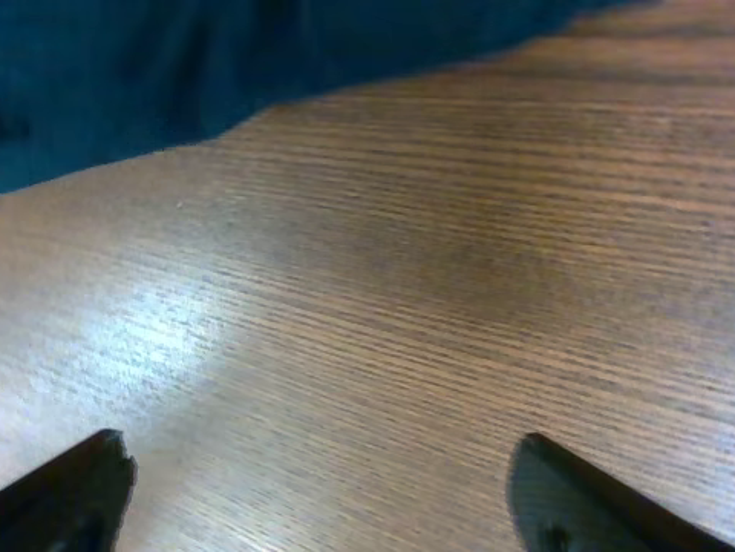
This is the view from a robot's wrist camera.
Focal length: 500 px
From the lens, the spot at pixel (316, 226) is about 15.0cm away.
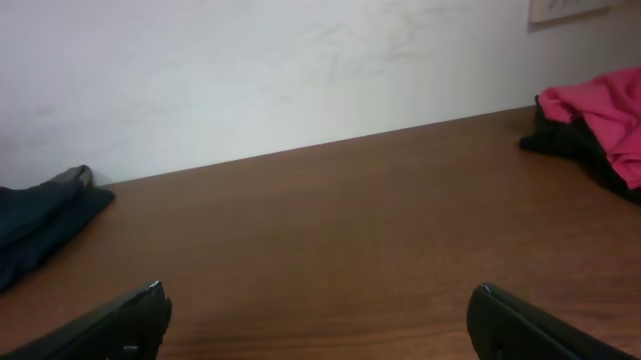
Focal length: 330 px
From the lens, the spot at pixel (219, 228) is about 45.5cm away.
